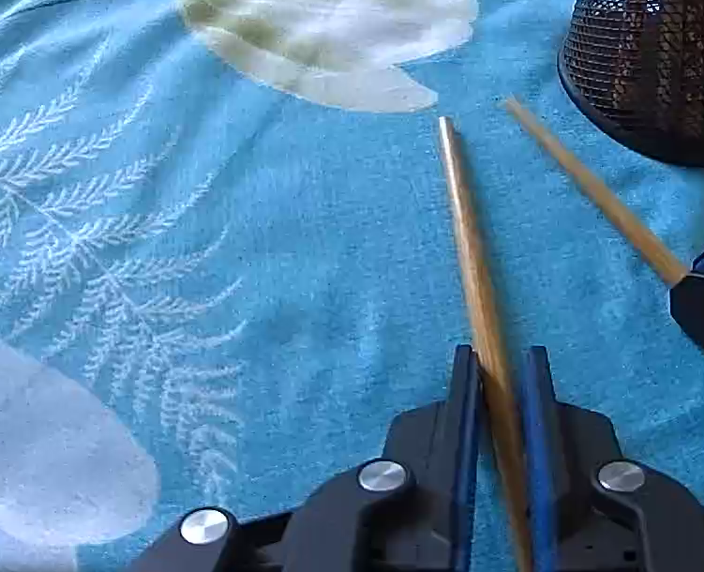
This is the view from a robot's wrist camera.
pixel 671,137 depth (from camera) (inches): 6
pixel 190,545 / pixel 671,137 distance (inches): 7
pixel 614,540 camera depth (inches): 3
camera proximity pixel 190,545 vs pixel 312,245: pixel 190,545
